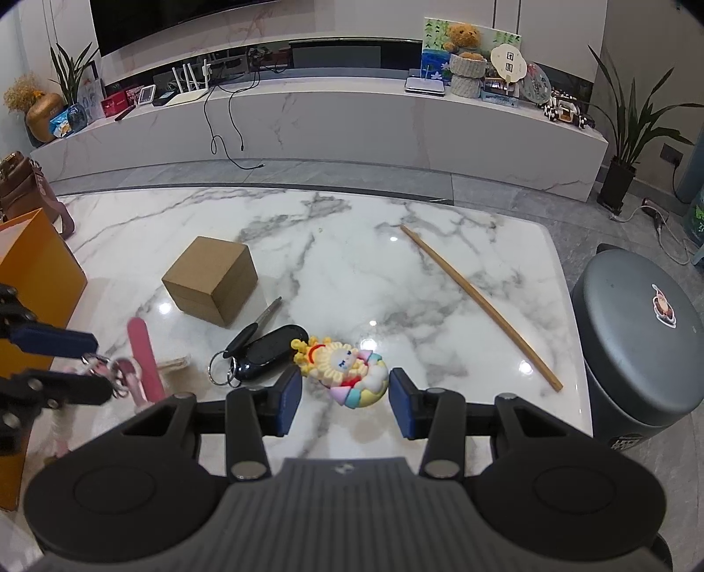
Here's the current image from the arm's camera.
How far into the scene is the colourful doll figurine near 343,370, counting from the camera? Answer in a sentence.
The distance from the camera to the colourful doll figurine near 343,370 is 0.141 m.
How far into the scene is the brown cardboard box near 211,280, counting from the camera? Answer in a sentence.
The distance from the camera to the brown cardboard box near 211,280 is 0.242 m.
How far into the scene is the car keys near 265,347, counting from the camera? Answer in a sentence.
The distance from the camera to the car keys near 265,347 is 0.237 m.
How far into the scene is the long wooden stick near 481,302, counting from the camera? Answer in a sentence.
The distance from the camera to the long wooden stick near 481,302 is 0.272 m.
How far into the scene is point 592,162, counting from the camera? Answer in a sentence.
The distance from the camera to point 592,162 is 0.941 m.
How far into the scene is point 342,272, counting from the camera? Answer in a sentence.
The distance from the camera to point 342,272 is 0.304 m.
